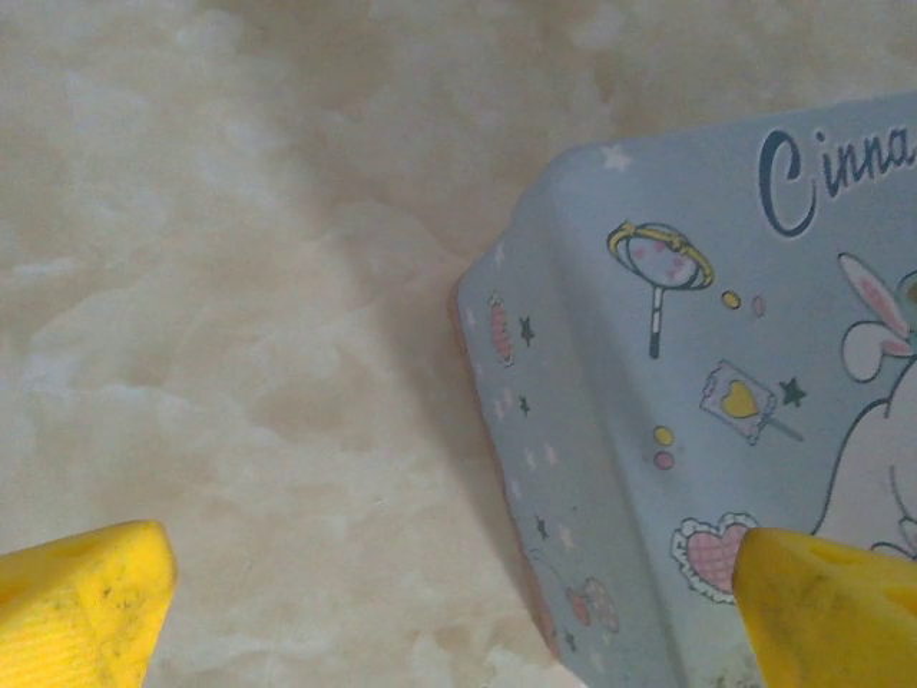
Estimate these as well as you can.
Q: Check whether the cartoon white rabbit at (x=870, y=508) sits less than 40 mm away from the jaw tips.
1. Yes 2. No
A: 2.
